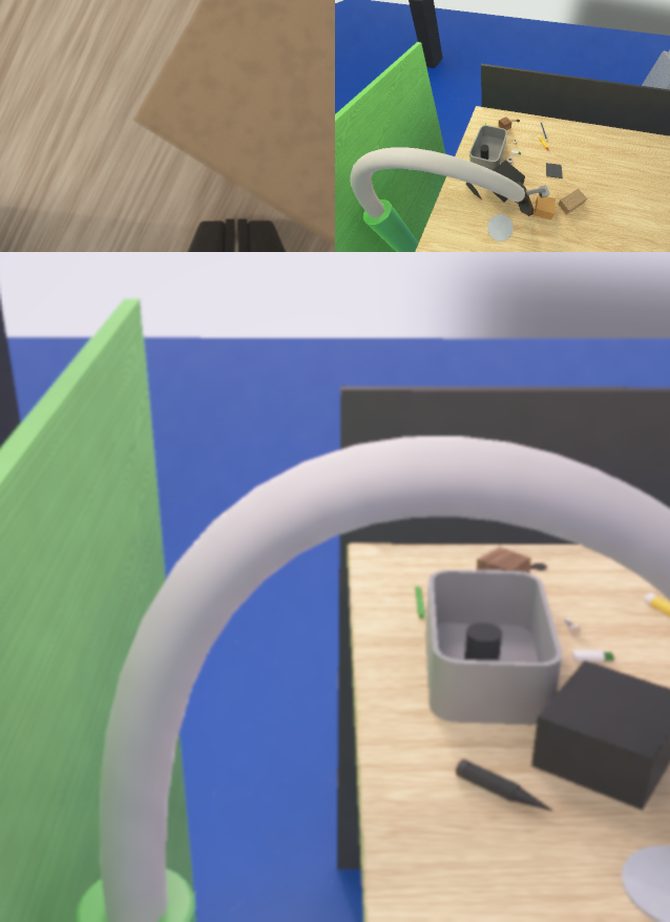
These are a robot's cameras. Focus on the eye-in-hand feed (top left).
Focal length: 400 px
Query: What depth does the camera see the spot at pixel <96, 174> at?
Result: Approximately 0.119 m.
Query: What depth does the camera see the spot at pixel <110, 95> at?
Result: Approximately 0.119 m.
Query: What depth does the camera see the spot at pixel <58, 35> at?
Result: Approximately 0.126 m.
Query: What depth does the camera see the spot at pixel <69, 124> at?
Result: Approximately 0.123 m.
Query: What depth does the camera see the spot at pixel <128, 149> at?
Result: Approximately 0.116 m.
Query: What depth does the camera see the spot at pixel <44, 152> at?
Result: Approximately 0.125 m.
